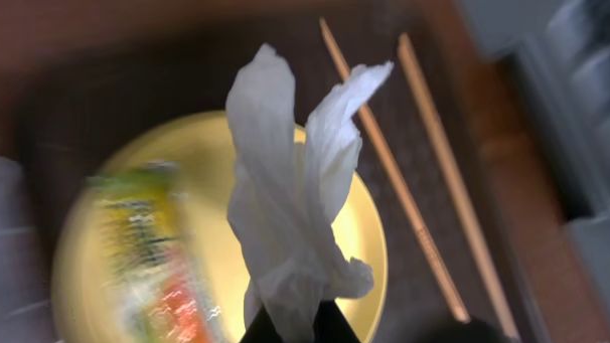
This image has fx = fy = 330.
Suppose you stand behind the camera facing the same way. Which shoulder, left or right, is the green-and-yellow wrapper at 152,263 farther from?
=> Right
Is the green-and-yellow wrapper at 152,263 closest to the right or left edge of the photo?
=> Left
